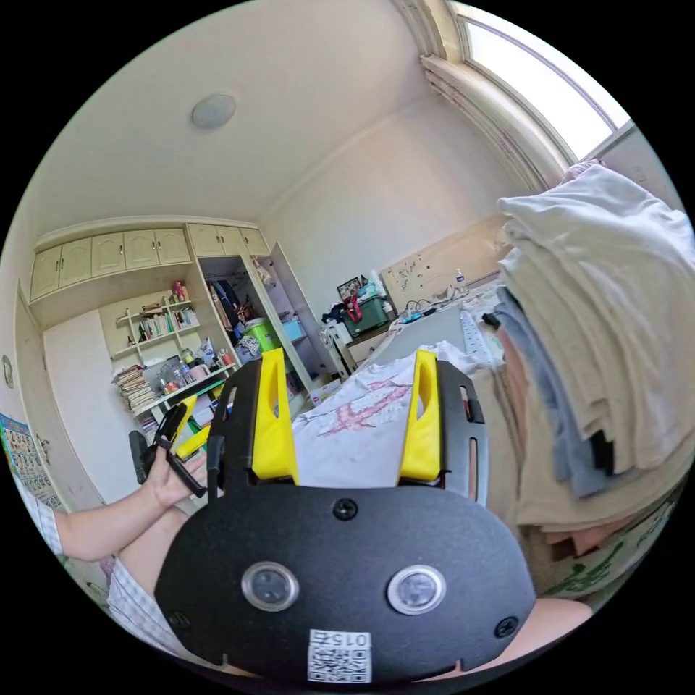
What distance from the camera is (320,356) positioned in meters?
4.577

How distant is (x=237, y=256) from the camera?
3.483 meters

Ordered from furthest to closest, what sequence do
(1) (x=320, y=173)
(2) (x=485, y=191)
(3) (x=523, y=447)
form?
(1) (x=320, y=173)
(2) (x=485, y=191)
(3) (x=523, y=447)

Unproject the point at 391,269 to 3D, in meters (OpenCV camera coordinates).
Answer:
(0.723, -1.451, 3.322)

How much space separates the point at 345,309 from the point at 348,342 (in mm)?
579

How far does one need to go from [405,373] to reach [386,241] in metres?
3.134

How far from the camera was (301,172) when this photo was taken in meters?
3.213

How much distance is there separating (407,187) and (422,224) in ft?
2.498

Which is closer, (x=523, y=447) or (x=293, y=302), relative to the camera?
(x=523, y=447)

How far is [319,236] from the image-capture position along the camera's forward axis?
3716 millimetres

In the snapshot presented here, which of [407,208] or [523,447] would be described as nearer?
[523,447]

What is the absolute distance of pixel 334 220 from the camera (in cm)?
348.0

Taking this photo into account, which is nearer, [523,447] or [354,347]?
[523,447]

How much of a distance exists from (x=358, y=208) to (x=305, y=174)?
1586 mm

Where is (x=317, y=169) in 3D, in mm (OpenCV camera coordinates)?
(-670, -3835, 3221)

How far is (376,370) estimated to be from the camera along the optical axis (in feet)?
3.840

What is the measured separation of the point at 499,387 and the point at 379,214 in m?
3.673

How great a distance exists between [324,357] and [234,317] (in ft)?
6.755

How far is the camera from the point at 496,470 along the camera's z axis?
0.866 feet

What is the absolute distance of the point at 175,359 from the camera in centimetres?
269.4

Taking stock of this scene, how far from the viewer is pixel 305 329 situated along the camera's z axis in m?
4.543

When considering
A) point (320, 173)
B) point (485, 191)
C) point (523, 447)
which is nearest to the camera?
point (523, 447)

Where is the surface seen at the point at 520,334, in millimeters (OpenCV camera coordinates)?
(425, -48, 399)
